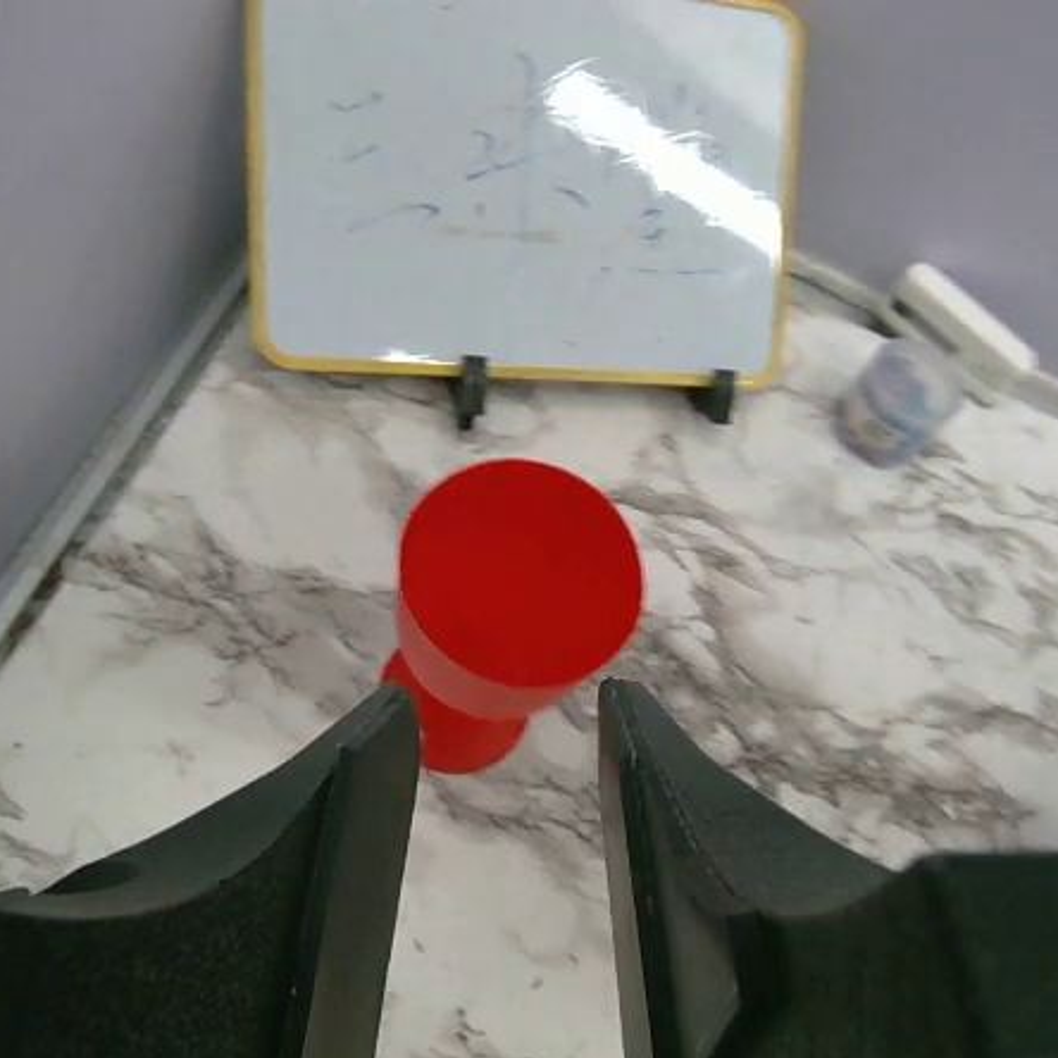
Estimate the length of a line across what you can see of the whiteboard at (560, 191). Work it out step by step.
Real size: about 30.0 cm
Endpoints: (251, 191), (792, 191)
Size in the image = 792 - 251 = 541 px
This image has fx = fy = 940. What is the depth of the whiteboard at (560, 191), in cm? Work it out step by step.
Depth = focal length * real size / size in the image = 940 * 30.0 / 541 = 52.1 cm
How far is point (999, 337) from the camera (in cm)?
60.6
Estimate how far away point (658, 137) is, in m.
0.512
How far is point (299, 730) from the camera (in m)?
0.436
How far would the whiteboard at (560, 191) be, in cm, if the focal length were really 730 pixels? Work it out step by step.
Depth = focal length * real size / size in the image = 730 * 30.0 / 541 = 40.5 cm
